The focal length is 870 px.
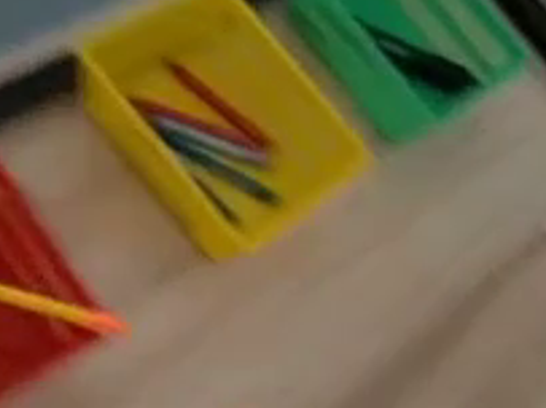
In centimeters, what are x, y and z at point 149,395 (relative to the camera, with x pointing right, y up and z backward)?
(-6.9, -10.7, -47.8)

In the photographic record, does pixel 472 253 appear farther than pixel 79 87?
Yes

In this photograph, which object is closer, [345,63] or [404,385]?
[404,385]

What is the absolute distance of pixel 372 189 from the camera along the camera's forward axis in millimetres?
598

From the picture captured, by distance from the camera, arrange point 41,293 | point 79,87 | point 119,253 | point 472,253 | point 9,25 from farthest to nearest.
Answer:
point 9,25
point 472,253
point 79,87
point 119,253
point 41,293

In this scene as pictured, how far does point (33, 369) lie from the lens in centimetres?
42.7

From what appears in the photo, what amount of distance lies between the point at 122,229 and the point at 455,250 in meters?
0.231

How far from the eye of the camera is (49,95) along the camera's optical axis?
0.536 meters

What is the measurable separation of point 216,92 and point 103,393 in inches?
8.44

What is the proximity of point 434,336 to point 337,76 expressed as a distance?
7.72 inches

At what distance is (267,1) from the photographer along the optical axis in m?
0.634

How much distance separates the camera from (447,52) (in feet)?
2.196

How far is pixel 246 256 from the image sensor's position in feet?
1.769

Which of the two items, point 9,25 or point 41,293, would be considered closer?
point 41,293

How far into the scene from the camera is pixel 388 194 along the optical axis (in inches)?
23.64

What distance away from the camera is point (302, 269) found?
550mm

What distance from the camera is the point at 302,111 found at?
56.0 cm

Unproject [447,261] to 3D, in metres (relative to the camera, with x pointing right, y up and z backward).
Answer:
(0.119, -0.040, -0.594)

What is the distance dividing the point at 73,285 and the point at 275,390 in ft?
0.470

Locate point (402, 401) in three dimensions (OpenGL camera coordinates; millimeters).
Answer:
(81, -124, -534)

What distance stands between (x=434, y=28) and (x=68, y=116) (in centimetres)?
28.8

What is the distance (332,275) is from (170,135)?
13.3cm

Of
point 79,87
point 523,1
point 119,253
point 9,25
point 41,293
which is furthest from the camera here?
point 9,25
